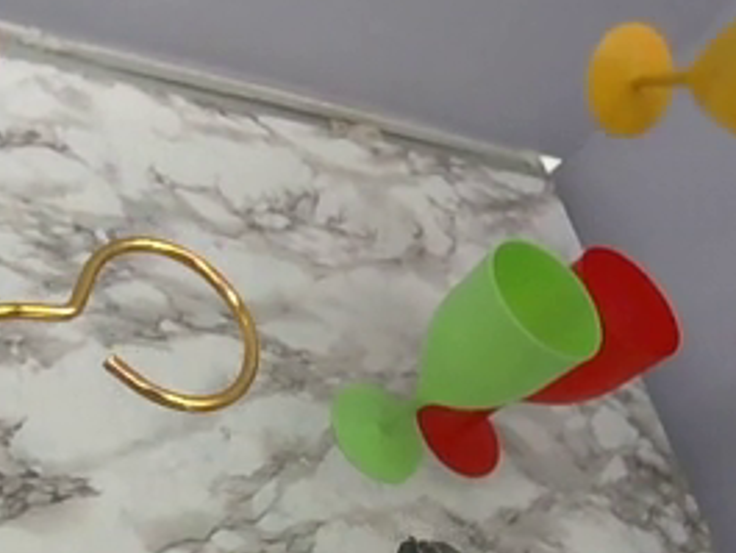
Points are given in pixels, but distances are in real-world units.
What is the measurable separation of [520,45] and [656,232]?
0.218m

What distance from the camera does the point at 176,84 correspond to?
32.71 inches

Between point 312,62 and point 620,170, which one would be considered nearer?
point 312,62

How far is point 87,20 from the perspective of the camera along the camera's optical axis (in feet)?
2.604

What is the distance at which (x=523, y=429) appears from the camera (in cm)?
84.2

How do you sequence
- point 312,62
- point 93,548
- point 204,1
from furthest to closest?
point 312,62 → point 204,1 → point 93,548

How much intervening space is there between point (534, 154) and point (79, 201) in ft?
1.754

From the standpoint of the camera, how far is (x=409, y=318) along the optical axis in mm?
835

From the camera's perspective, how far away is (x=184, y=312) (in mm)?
698

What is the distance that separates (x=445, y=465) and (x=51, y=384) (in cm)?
29.4

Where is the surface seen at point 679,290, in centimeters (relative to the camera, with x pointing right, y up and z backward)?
(27.6, -1.5, -102.0)

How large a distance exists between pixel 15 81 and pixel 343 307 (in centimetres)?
27.4

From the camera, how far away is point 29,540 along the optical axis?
53.5 cm

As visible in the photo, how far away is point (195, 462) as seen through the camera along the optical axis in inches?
24.90

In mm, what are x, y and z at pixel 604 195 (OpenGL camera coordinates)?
(223, 74, -1097)

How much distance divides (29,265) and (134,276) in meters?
0.072

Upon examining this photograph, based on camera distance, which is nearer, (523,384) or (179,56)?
(523,384)

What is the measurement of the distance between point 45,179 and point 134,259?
0.249ft

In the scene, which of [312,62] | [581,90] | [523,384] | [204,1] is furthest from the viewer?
[581,90]

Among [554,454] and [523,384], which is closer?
[523,384]

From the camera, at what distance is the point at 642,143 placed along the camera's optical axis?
107.3 cm

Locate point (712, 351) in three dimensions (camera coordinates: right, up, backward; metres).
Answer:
(0.297, -0.068, -0.985)

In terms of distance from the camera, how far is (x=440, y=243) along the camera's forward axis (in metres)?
0.920
